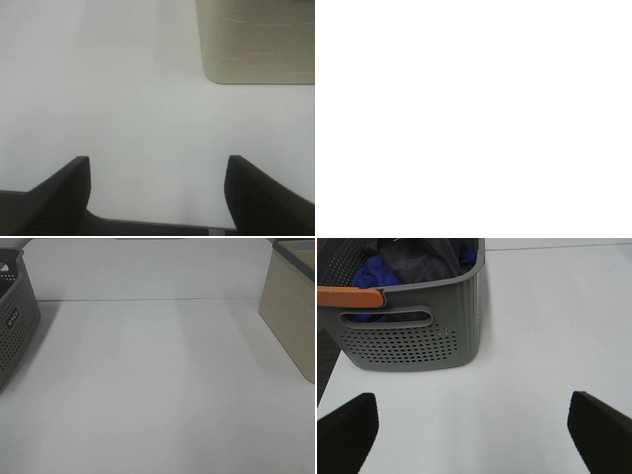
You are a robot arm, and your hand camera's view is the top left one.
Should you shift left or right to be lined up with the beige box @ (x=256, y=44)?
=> Right.
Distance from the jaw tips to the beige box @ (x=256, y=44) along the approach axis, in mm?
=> 232mm.
